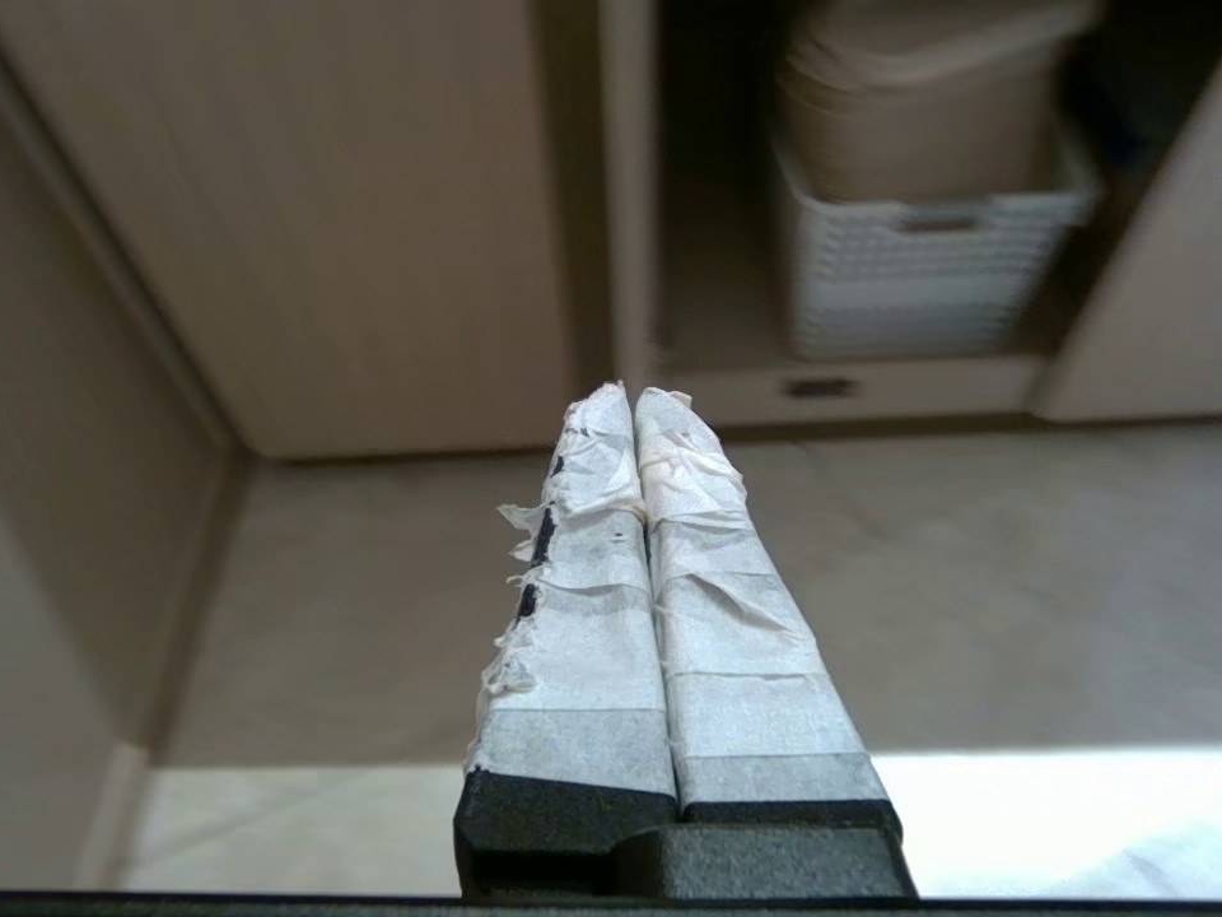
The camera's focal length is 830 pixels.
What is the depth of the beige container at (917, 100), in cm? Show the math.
True size ≈ 23.4 cm
Endpoints: (779, 100), (1050, 100)
Apparent size = 1050 - 779 = 271 px
Distance from the camera = focal length * true size / apparent size = 830 * 23.4 / 271 = 71.7 cm
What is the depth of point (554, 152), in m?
0.618
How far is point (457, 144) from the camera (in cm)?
61.4
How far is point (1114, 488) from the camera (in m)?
0.874
